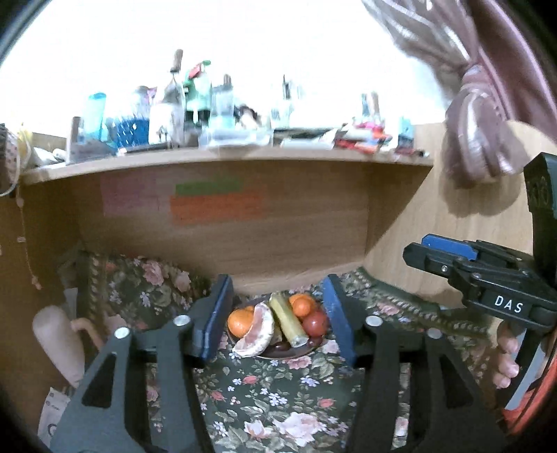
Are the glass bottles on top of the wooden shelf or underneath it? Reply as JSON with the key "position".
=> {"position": "on top of the shelf"}
Which is farther from the spot the photo was taken from, the shelf at (223, 157) or the mandarin at (302, 304)?
=> My answer is the mandarin.
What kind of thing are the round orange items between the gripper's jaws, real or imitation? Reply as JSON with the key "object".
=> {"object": "orange fruit, real or imitation"}
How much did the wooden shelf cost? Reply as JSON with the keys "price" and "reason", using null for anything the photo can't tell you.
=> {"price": null, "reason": "The photo doesn't show what the shelf cost."}
